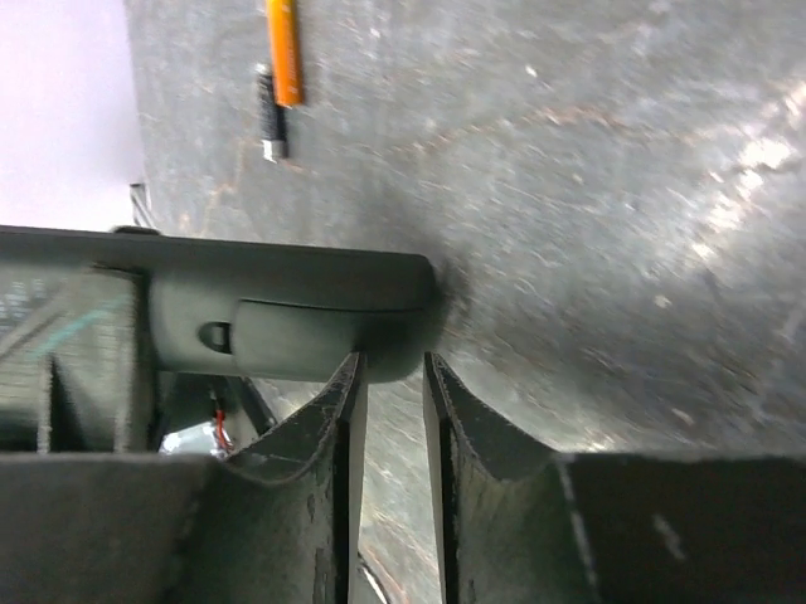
In the gripper's forward direction, the gap from the tips to the orange battery measures 12.4 centimeters.
In this image, the orange battery sits on the gripper's left.
